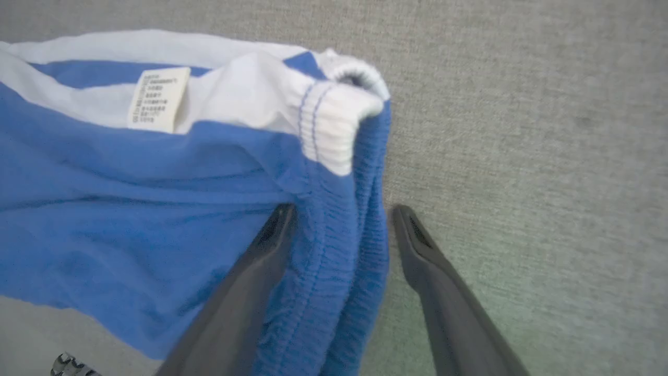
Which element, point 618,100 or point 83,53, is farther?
point 83,53

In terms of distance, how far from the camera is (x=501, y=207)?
89mm

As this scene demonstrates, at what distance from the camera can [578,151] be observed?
8.4 cm

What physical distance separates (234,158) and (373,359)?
92 mm

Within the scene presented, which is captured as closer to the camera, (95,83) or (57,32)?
(95,83)

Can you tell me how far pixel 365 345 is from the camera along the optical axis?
97 mm

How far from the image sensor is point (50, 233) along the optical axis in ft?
0.382

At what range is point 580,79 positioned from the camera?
0.280ft

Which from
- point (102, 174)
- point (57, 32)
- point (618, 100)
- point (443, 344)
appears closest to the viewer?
point (443, 344)

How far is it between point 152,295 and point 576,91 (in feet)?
0.585

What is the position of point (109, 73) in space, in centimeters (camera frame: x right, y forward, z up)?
(-10.8, 11.9, 5.4)

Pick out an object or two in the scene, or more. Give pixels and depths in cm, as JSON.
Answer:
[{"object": "gathered waistband", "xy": [338, 260], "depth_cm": 9.0}, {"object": "blue cloth", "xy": [131, 219], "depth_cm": 11.2}]

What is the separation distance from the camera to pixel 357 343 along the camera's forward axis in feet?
0.317

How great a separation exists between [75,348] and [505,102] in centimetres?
25.3

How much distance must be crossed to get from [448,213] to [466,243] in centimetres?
1.2

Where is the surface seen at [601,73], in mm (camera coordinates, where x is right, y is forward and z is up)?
(91, 84, 39)

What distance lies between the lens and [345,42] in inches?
4.14

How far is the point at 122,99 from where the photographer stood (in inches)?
4.49
